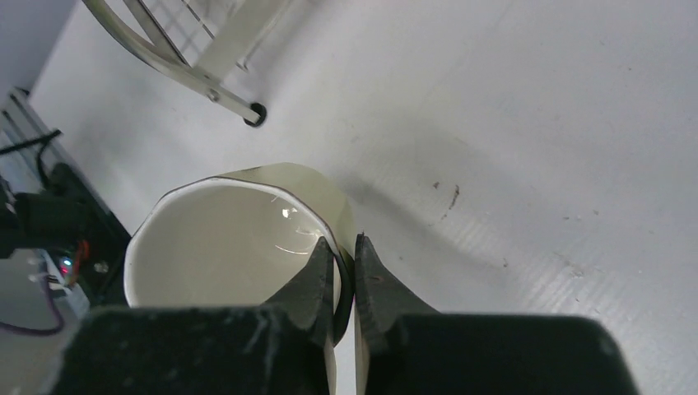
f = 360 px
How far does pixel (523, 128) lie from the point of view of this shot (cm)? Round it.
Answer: 24 centimetres
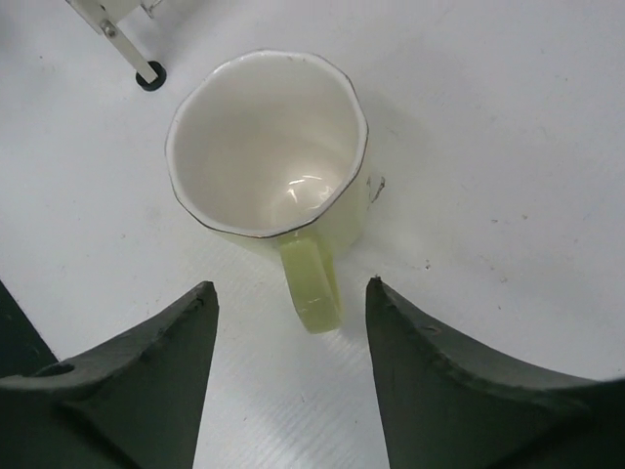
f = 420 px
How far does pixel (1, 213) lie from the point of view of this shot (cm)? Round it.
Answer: 33 centimetres
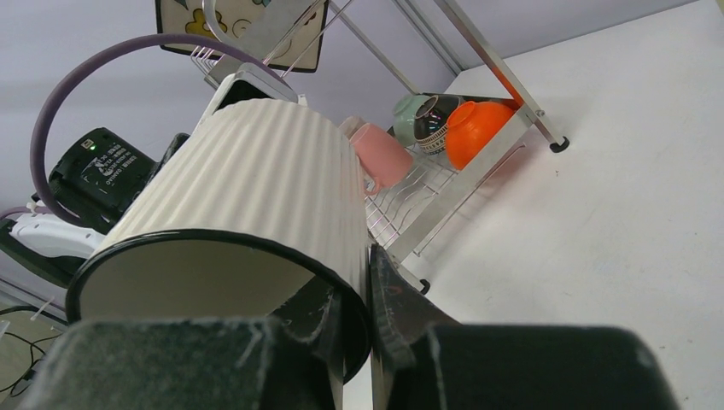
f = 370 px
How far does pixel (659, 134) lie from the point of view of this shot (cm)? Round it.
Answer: 38 centimetres
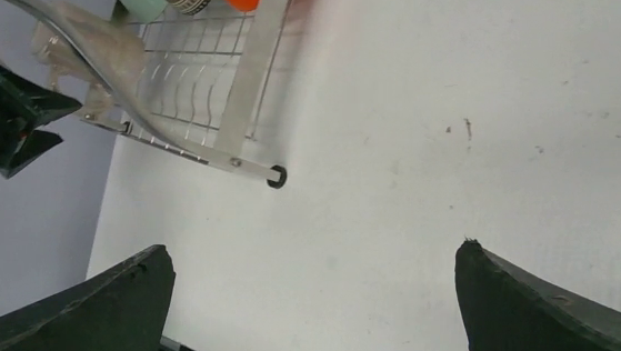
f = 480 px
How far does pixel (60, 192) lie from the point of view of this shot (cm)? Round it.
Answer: 77 centimetres
